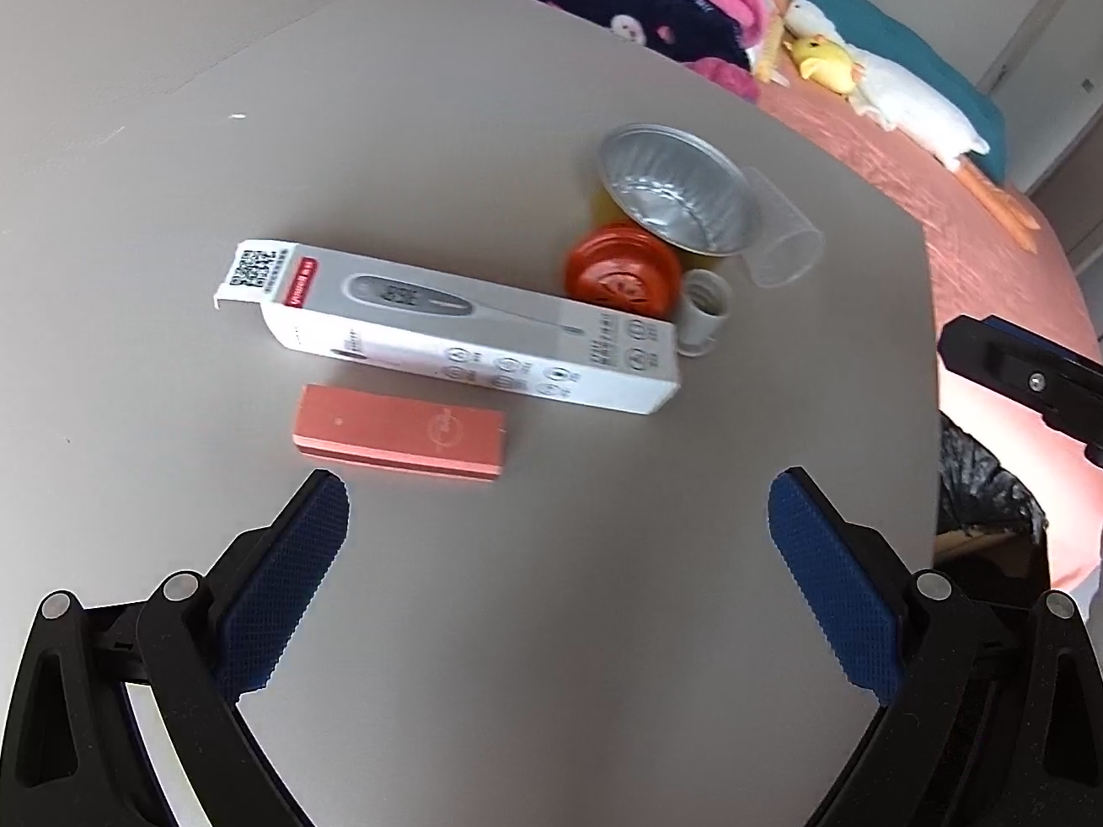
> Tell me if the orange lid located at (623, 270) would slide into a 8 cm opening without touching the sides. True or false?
True
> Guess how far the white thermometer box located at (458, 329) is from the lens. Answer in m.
0.164 m
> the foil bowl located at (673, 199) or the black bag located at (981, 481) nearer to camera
The foil bowl
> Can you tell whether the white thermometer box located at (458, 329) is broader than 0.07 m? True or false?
False
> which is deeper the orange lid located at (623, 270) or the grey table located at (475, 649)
The orange lid
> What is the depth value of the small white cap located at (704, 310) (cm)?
21.2 cm
